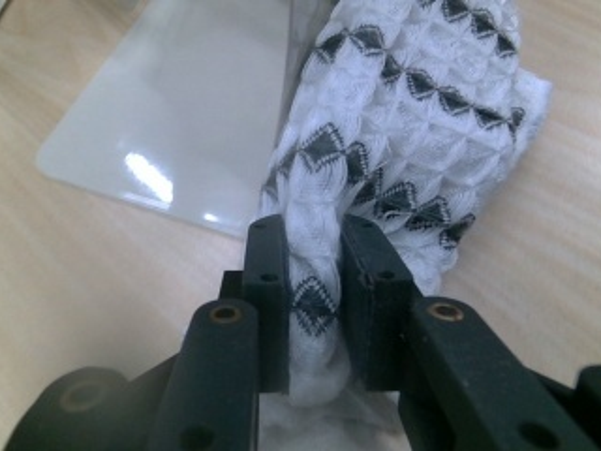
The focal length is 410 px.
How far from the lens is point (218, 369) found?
0.06m

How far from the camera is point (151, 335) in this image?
0.375 feet

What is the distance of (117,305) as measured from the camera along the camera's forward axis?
0.12 meters

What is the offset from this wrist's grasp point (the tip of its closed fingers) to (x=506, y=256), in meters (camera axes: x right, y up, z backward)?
(0.062, -0.003, -0.018)

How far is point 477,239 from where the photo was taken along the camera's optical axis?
0.13 meters

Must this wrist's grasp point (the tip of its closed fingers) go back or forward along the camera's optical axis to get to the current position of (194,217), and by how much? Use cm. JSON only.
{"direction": "forward", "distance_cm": 1.9}

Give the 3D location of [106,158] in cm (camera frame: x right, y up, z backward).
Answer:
(-6.9, 2.4, -14.0)

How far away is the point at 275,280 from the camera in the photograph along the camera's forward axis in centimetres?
7.3

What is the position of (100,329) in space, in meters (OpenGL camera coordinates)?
(-0.058, -0.030, -0.114)

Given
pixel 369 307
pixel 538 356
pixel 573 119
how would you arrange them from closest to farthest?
pixel 369 307
pixel 538 356
pixel 573 119

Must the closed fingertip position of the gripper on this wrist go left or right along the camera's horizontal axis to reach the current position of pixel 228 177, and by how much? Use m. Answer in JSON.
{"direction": "left", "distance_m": 0.026}

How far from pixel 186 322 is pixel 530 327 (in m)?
0.10

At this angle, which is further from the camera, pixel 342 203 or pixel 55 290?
pixel 55 290

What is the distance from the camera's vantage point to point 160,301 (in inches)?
4.68

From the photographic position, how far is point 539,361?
0.12 metres

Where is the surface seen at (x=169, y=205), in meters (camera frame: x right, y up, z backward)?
(-0.044, 0.007, -0.133)

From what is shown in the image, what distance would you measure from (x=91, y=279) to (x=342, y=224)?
0.08 meters

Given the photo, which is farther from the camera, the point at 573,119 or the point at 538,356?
the point at 573,119

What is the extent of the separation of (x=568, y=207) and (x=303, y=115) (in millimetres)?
99

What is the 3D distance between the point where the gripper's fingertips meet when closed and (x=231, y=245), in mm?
28

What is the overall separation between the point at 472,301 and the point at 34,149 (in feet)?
0.51

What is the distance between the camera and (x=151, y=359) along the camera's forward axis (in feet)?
0.37

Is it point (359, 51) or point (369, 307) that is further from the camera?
point (359, 51)

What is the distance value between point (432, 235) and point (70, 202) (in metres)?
0.11

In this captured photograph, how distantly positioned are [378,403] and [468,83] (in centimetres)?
7.9

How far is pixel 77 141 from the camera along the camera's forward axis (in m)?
0.14

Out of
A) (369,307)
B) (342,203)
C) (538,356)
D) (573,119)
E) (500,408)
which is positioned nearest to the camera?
(500,408)
